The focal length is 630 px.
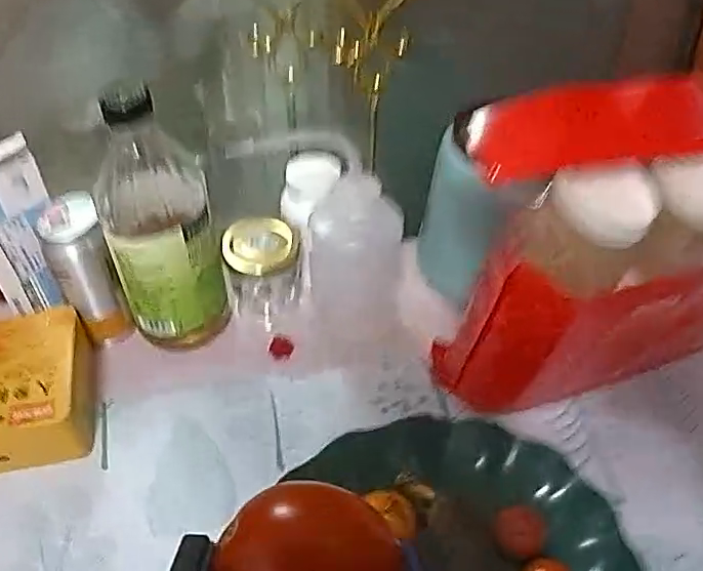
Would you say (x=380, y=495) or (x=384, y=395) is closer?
(x=380, y=495)

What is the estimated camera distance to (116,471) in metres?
0.378

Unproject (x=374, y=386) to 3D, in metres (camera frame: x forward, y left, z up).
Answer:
(0.430, -0.016, -0.070)

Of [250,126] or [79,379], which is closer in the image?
[79,379]

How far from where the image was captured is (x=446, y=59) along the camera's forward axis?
0.460m

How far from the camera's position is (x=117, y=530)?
1.141ft

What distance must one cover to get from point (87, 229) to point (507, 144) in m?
0.266

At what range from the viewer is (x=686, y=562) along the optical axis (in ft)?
1.113

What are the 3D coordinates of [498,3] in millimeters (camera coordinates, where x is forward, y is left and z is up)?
(435, -112, 215)

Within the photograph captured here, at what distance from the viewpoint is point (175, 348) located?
441 mm

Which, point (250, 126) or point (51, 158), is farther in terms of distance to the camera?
point (250, 126)

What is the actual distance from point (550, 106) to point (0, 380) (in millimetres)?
366

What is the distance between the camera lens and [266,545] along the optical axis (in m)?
0.094

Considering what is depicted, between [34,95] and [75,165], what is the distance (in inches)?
2.59

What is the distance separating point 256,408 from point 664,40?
46.5 centimetres

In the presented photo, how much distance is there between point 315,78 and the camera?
1.517 feet

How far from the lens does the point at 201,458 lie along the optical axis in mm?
387
